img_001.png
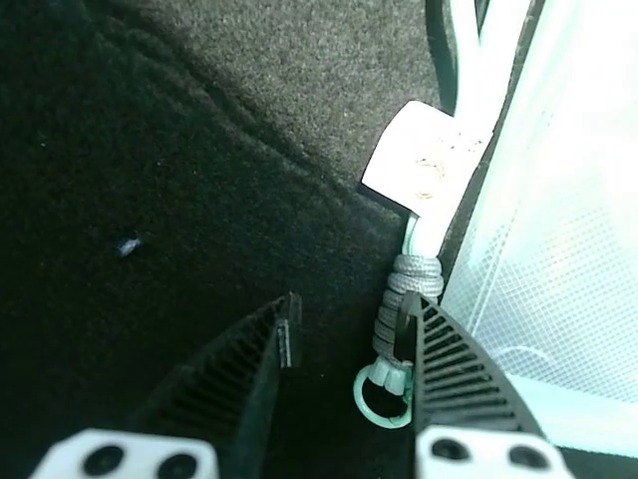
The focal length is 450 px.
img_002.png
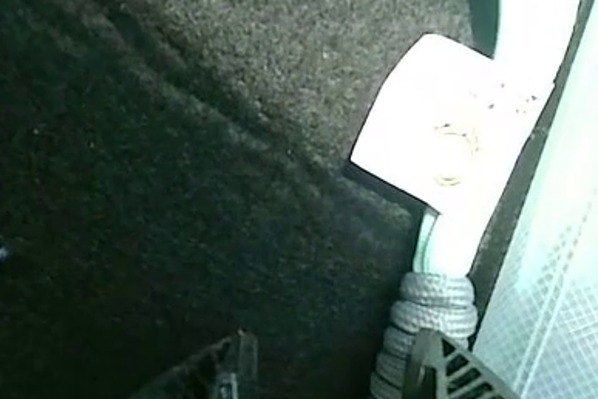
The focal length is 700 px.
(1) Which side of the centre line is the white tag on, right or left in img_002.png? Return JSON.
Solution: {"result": "right"}
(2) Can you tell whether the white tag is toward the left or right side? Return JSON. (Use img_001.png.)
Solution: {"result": "right"}
